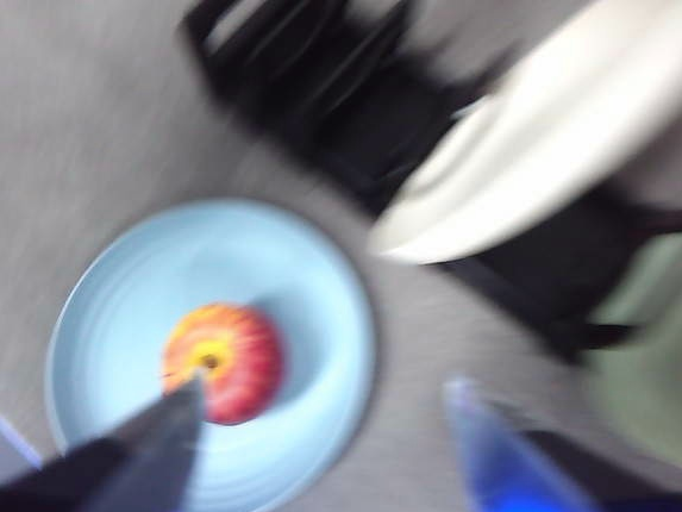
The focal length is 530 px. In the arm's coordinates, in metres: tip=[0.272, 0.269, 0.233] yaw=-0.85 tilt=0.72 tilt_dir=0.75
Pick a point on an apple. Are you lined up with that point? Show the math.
Apple: at (229, 339)
Where the gripper would land if lowered straight down: (336, 444)
Error right in the picture ≈ -0.058 m
Error up in the picture ≈ 0.048 m
Picture right, in the arm's axes = (cos(yaw), sin(yaw)) = (cos(-0.85), sin(-0.85)) = (0.660, -0.751)
Picture up, in the arm's axes = (-sin(yaw), cos(yaw)) = (0.751, 0.660)
Move = error right · picture right + error up · picture up = -0.058 · (0.660, -0.751) + 0.048 · (0.751, 0.660) = (-0.002, 0.075) m
Target = tip + move = (0.272, 0.269) + (-0.002, 0.075) = (0.270, 0.344) m
Distance to move = √((-0.002)² + 0.075²) = 0.075 m
Lined up (within 0.02 m)? 0.075 ≥ 0.02, so no
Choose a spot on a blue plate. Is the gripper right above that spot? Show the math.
Blue plate: at (233, 250)
Where the gripper would land if lowered straight down: (336, 444)
Error right in the picture ≈ -0.072 m
Error up in the picture ≈ 0.127 m
Picture right, in the arm's axes = (cos(yaw), sin(yaw)) = (cos(-0.85), sin(-0.85)) = (0.660, -0.751)
Picture up, in the arm's axes = (-sin(yaw), cos(yaw)) = (0.751, 0.660)
Move = error right · picture right + error up · picture up = -0.072 · (0.660, -0.751) + 0.127 · (0.751, 0.660) = (0.048, 0.138) m
Target = tip + move = (0.272, 0.269) + (0.048, 0.138) = (0.320, 0.407) m
Distance to move = √(0.048² + 0.138²) = 0.146 m
Lined up (within 0.02 m)? 0.146 ≥ 0.02, so no
